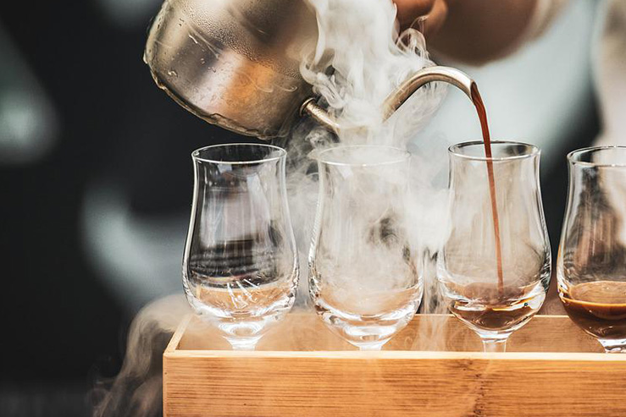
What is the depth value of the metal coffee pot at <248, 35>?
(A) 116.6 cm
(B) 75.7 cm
B

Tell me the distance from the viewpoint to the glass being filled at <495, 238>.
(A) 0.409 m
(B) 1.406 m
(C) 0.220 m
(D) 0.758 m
D

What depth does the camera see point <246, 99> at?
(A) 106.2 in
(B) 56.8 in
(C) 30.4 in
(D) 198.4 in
C

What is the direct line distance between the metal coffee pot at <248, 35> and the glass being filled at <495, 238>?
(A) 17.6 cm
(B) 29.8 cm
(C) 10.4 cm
A

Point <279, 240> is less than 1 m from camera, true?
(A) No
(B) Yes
B

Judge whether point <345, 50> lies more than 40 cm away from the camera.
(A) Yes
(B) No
A

